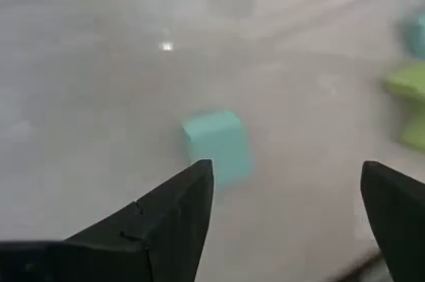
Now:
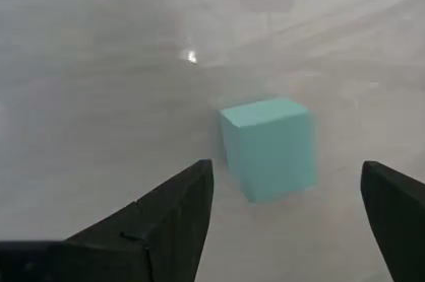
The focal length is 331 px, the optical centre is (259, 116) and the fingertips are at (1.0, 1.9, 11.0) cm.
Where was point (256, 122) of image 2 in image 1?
[207, 131]
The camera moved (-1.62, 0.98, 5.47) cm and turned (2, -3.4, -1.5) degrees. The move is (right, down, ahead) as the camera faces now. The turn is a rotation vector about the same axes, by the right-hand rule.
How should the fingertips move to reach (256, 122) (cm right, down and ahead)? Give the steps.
In image 1: (207, 131)
Lens distortion: small
Corrected for the turn = (207, 131) rotated by (-2, 3.4, 1.5) degrees = (226, 141)
Parallax in x = 226 - 256 = -30 px
Pixels from centre = 226 - 259 = -33 px
Depth = (focal length * move right - pixels from centre * move ahead) / parallax = (331 * (-1.62) - (-33) * 5.47) / (-30) = (-536.22 - (-180.51)) / (-30) = -355.71 / (-30) = 11.9 cm
Right of the camera = (x - centre x) * depth / focal length = (256 - 259) * 11.9 / 331 = -0.1 cm
Down from the camera = (y - centre y) * depth / focal length = (122 - 116) * 11.9 / 331 = 0.2 cm
Offset = (right, down, depth) - fingertips = (-0.1, 0.2, 11.9) - (1.0, 1.9, 11.0) = (-1.1, -1.7, 0.9) cm
Is that point where the fingertips would close? maybe
